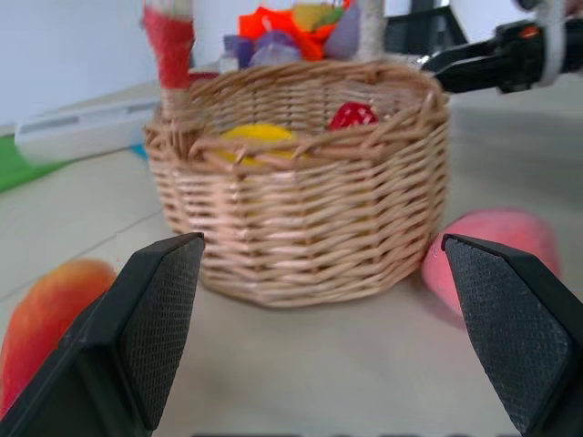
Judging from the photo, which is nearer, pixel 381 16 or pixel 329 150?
pixel 329 150

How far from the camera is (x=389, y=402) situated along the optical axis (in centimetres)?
16.7

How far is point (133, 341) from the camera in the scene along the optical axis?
6.2 cm

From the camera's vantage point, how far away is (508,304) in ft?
0.239

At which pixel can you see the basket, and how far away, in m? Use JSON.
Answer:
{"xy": [300, 183], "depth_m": 0.170}

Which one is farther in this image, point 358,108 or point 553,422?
point 358,108

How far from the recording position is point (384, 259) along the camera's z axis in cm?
20.1

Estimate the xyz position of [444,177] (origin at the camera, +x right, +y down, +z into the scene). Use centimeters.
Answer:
(9.4, -2.8, 22.0)

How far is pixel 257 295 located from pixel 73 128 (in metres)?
0.334

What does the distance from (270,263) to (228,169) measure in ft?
0.189

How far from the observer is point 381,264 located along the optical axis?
0.200 m

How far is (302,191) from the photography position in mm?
173

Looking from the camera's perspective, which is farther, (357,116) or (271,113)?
(271,113)

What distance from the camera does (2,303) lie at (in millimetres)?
237

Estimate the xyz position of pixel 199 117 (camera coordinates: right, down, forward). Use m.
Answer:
(-0.045, -0.052, 0.175)

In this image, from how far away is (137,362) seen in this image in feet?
0.207

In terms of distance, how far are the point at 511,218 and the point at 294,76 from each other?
21.3 cm

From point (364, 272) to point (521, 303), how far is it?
0.132 metres
